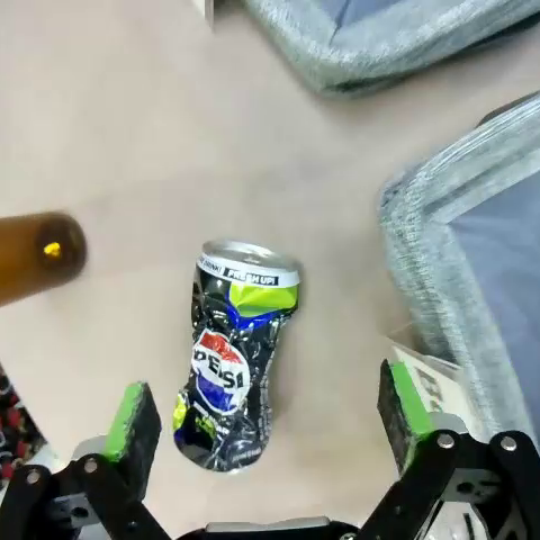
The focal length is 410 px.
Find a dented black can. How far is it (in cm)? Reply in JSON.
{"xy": [233, 359], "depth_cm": 21.3}
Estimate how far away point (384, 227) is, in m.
0.213
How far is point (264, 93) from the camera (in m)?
0.229
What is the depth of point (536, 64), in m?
0.184
